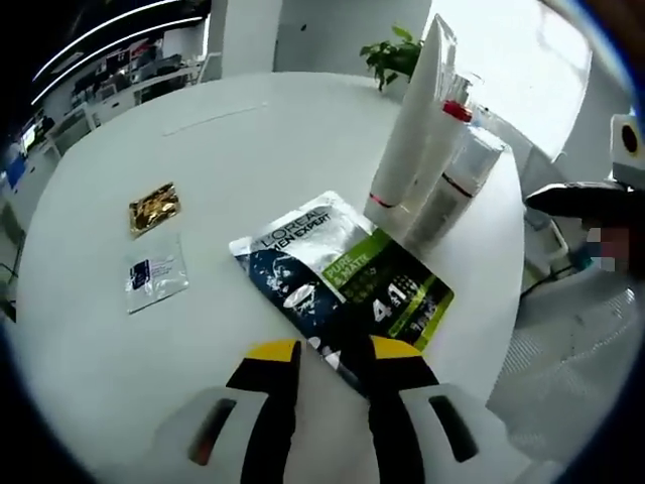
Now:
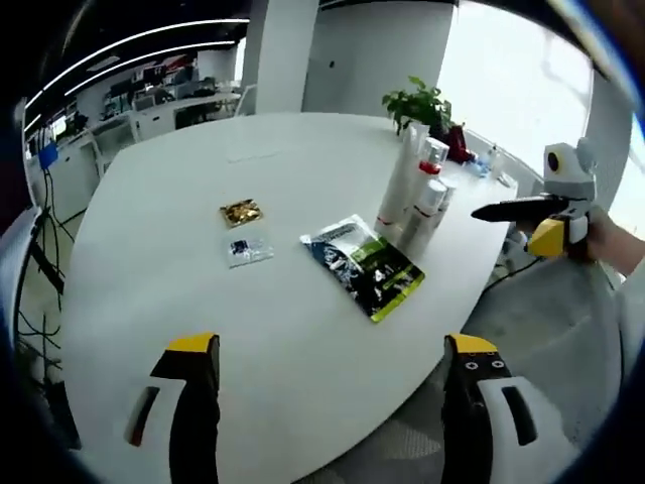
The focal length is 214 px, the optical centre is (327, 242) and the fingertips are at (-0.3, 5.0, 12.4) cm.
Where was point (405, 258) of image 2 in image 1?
[421, 266]
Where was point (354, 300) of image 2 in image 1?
[336, 373]
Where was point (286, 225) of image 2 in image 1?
[213, 221]
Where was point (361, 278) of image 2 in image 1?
[342, 321]
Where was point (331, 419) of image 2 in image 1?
out of view
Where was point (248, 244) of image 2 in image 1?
[151, 267]
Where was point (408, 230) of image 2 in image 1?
[428, 218]
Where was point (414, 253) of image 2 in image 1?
[436, 256]
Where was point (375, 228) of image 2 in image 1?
[366, 212]
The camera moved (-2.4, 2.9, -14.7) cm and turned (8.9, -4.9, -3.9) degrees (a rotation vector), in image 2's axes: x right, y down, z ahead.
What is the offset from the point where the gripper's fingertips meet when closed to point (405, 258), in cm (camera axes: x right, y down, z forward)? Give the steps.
In image 1: (421, 266)
Lens distortion: small
With the camera's turn undone = (421, 266) rotated by (-8.9, 4.9, 3.9) degrees = (444, 310)
Disparity in y = 310 - 258 = 52 px
Pixels from centre = 310 - 242 = 68 px
Depth = (focal length * move down - pixels from centre * move ahead) / disparity = (214 * 2.9 - 68 * (-14.7)) / 52 = (620.6 - (-999.6)) / 52 = 1620.2 / 52 = 31.2 cm
Right of the camera ≈ 11.9 cm
Down from the camera ≈ 2.5 cm
From the fingertips = (right, down, depth) - fingertips = (11.9, 2.5, 31.2) - (-0.3, 5.0, 12.4) = (12.2, -2.5, 18.8) cm
Is that point where the fingertips would close? no
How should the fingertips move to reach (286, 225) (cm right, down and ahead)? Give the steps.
In image 1: (213, 221)
Lens distortion: too large to triangulate
Depth ≈ 33.1 cm
Right of the camera = (x - centre x) * depth / focal length = (286 - 327) * 33.1 / 214 = -6.3 cm
Down from the camera = (y - centre y) * depth / focal length = (225 - 242) * 33.1 / 214 = -2.6 cm
From the fingertips = (right, down, depth) - fingertips = (-6.3, -2.6, 33.1) - (-0.3, 5.0, 12.4) = (-6.0, -7.6, 20.7) cm
Is that point where the fingertips would close? no
